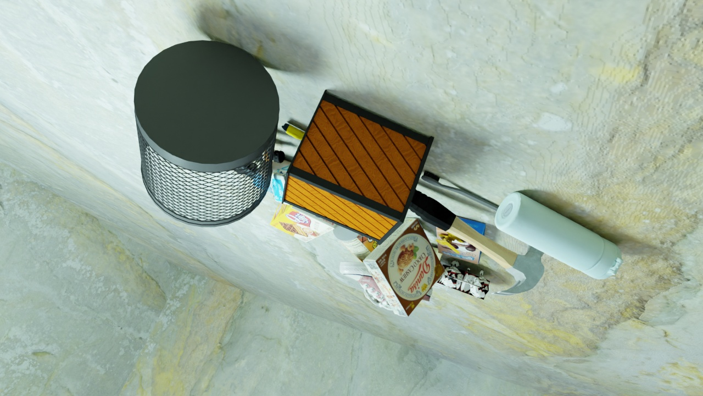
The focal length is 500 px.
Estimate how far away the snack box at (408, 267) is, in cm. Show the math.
Opposite edges: (416, 218), (404, 316)
True span across the line of sight ≈ 20.2 cm
Span in the image = √((416 - 404)² + (316 - 218)²) = 99 px
Distance = focal length × true span / span in the image = 500 × 20.2 / 99 = 102.0 cm
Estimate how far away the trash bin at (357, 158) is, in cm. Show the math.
Opposite edges: (299, 144), (414, 194)
True span across the line of sight ≈ 19.1 cm
Span in the image = √((414 - 299)² + (194 - 144)²) = 125 px
Distance = focal length × true span / span in the image = 500 × 19.1 / 125 = 76.4 cm
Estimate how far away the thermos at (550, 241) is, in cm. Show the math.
Opposite edges: (499, 206), (619, 268)
True span across the line of sight ≈ 21.2 cm
Span in the image = √((619 - 499)² + (268 - 206)²) = 135 px
Distance = focal length × true span / span in the image = 500 × 21.2 / 135 = 78.5 cm
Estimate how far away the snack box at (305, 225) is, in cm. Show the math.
Opposite edges: (278, 205), (332, 230)
True span across the line of sight ≈ 14.2 cm
Span in the image = √((332 - 278)² + (230 - 205)²) = 60 px
Distance = focal length × true span / span in the image = 500 × 14.2 / 60 = 118.3 cm
